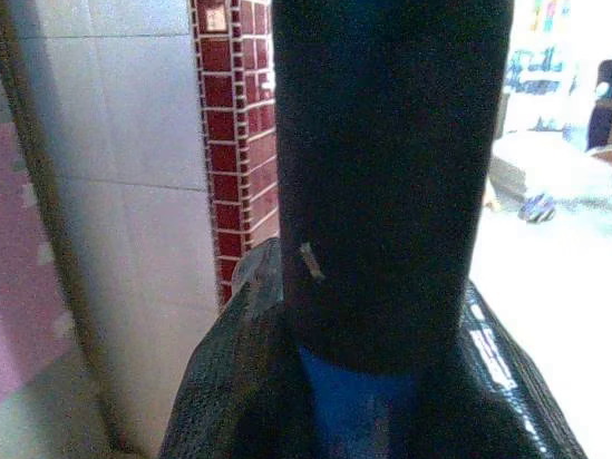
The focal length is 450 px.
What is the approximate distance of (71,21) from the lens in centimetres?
70.9

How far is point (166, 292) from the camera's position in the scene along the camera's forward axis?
0.861 metres

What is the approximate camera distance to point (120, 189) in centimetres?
80.9

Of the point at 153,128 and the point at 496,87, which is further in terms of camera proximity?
the point at 153,128

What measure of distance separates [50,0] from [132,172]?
11.17 inches

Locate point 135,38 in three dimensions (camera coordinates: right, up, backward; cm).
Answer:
(-25.6, 28.6, -68.2)

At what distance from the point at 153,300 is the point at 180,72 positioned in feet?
1.437

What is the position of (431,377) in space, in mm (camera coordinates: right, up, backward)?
(17, -21, -63)

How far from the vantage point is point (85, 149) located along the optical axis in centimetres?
80.3

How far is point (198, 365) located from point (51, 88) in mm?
863

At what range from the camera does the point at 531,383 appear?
58mm

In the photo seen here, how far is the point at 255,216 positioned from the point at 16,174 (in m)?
0.380

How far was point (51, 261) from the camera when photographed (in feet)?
2.571

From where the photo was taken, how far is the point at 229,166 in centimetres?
70.4

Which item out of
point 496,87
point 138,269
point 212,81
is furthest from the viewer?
point 138,269

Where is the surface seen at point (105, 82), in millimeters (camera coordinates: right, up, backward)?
(-324, 236, -733)

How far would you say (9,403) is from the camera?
722 mm

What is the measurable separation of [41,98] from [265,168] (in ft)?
1.331

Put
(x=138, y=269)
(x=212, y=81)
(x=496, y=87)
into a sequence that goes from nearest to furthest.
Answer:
(x=496, y=87), (x=212, y=81), (x=138, y=269)

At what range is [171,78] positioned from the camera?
0.685m

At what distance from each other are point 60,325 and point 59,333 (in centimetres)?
1.4
